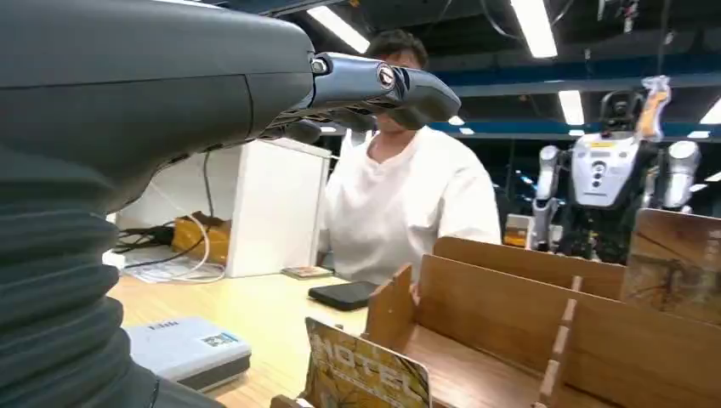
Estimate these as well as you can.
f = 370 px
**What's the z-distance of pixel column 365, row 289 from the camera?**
0.585 m

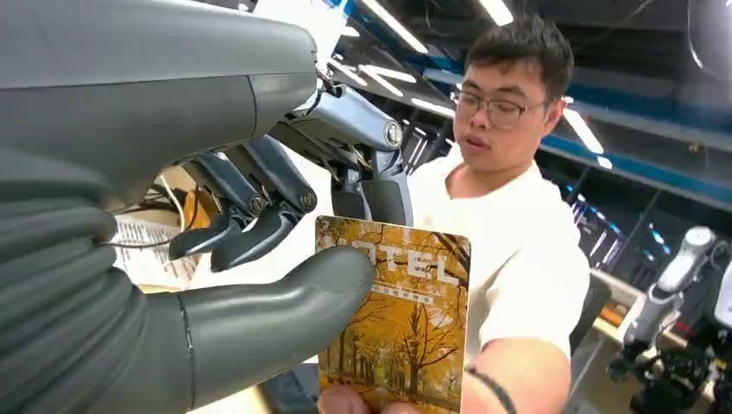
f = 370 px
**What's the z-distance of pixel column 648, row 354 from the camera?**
1.576 m

